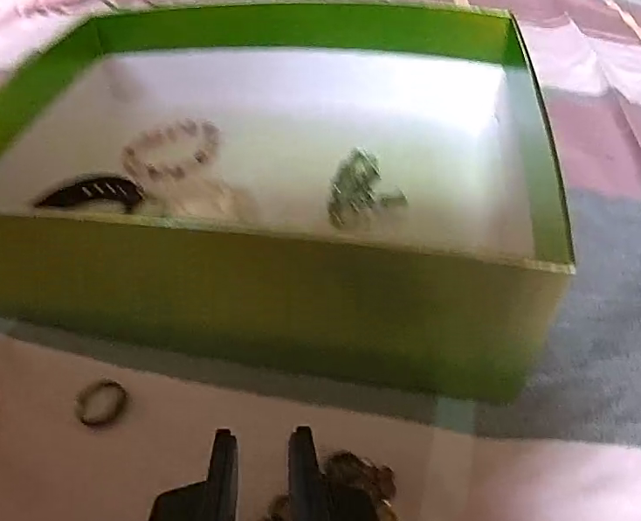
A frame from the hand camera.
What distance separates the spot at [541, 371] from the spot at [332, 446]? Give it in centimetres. approx. 8.8 centimetres
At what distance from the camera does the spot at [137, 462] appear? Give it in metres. approx. 0.177 metres
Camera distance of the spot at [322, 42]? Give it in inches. approx. 12.2 inches
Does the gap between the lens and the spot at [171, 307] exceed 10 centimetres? yep
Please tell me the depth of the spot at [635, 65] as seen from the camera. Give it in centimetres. approx. 40.1 centimetres
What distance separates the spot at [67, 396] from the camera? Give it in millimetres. approx. 197 millimetres
